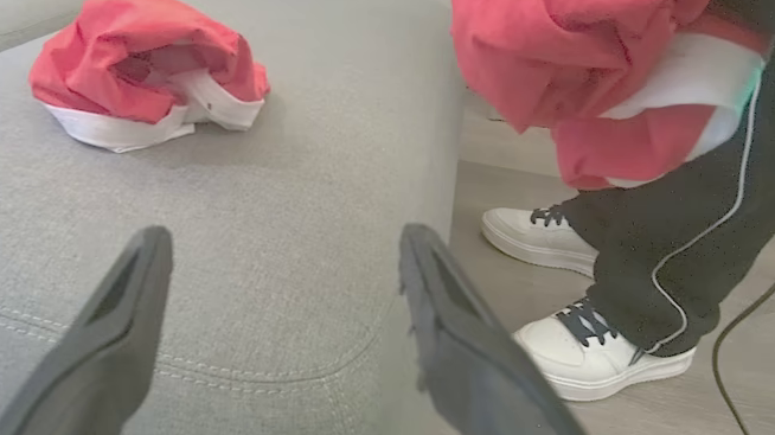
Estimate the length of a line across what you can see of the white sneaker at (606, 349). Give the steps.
Real size ≈ 11.2 cm
Edge pixels: (593, 307), (619, 390)
Size in the image = √((619 − 593)² + (390 − 307)²) = 87 px
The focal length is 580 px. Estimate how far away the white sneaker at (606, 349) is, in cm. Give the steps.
Distance = focal length × real size / size in the image = 580 × 11.2 / 87 = 74.7 cm
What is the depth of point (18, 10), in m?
0.867
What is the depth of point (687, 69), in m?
0.210
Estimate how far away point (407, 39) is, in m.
0.810
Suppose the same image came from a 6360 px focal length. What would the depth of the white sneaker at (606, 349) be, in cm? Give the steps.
Distance = focal length × real size / size in the image = 6360 × 11.2 / 87 = 818.8 cm
